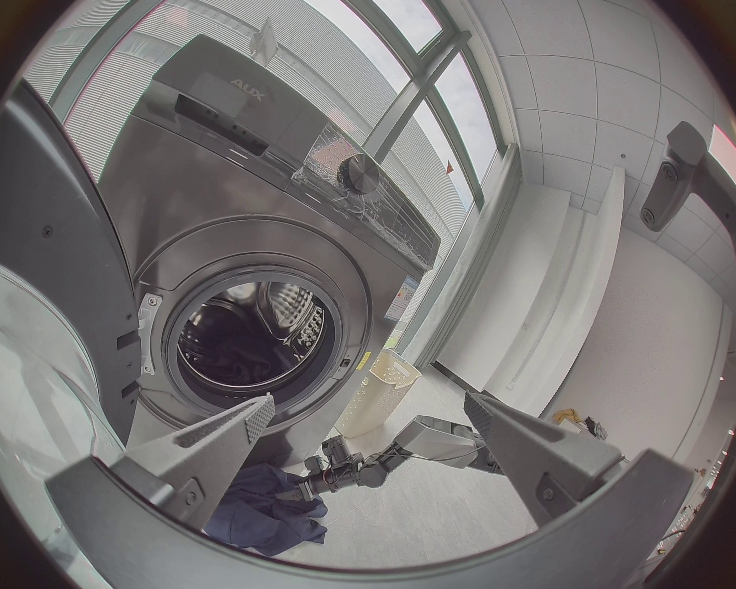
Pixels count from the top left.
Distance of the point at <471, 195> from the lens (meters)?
approx. 1.94 m

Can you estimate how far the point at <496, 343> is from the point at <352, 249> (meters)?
approx. 2.37 m

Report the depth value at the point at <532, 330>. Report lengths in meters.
approx. 1.92 m

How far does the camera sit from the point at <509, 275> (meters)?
approx. 2.09 m

